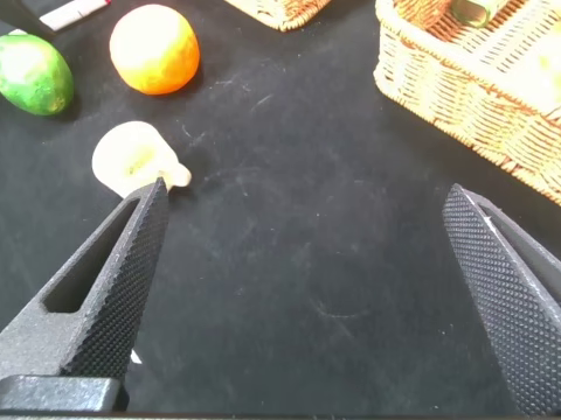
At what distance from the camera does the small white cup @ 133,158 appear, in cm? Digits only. 27.6
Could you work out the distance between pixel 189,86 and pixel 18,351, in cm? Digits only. 30.5
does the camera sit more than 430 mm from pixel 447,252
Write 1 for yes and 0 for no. 0
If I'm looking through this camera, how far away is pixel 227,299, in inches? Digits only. 10.3
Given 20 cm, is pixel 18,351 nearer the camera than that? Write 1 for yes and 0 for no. 1
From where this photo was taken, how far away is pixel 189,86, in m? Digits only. 0.343
